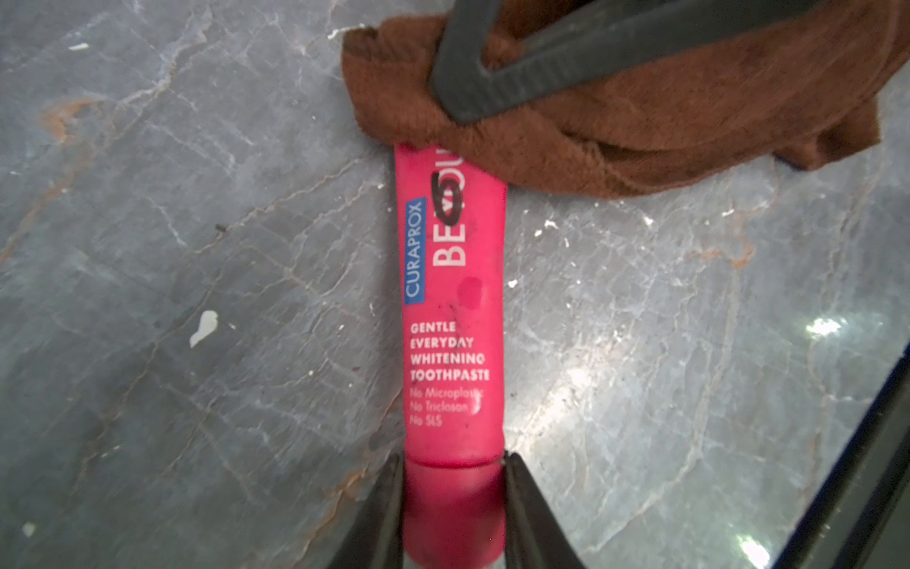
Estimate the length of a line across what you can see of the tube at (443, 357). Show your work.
True size ≈ 2.8 cm
Edges: (403, 358), (503, 356)
Size in the image = √((503 − 403)² + (358 − 356)²) = 100 px
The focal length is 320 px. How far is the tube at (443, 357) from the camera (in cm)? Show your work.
Depth = focal length × true size ÷ size in the image = 320 × 2.8 ÷ 100 = 9.0 cm
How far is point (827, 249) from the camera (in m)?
0.141
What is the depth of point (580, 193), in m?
0.109
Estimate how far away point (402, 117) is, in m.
0.094
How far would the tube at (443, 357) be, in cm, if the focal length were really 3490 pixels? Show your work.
Depth = focal length × true size ÷ size in the image = 3490 × 2.8 ÷ 100 = 97.7 cm
